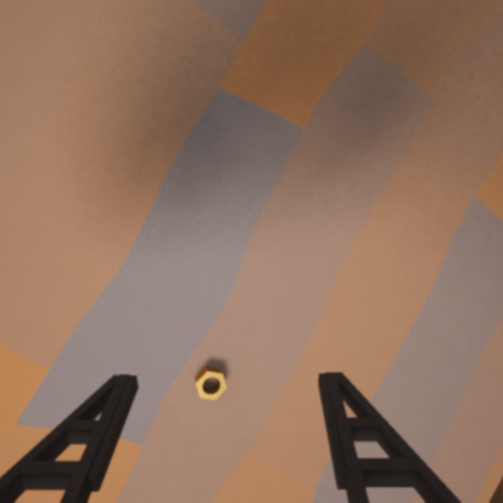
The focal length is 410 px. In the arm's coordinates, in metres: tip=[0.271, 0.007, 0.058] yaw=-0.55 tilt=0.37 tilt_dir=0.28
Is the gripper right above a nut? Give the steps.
Nut: pixel (210, 391)
Where the gripper would land: (197, 301)
Offset right in the picture ≈ 0.004 m
Offset up in the picture ≈ -0.043 m
Picture right, in the arm's axes = (cos(yaw), sin(yaw)) = (cos(-0.55), sin(-0.55)) = (0.853, -0.523)
Picture up, in the arm's axes = (-sin(yaw), cos(yaw)) = (0.523, 0.853)
Move = offset right × picture right + offset up × picture up = 0.004 × (0.853, -0.523) + (-0.043) × (0.523, 0.853) = (-0.019, -0.039) m
Target = tip + move = (0.271, 0.007) + (-0.019, -0.039) = (0.252, -0.032) m
Distance to move = √((-0.019)² + (-0.039)²) = 0.043 m
Lined up (within 0.02 m)? 0.043 ≥ 0.02, so no
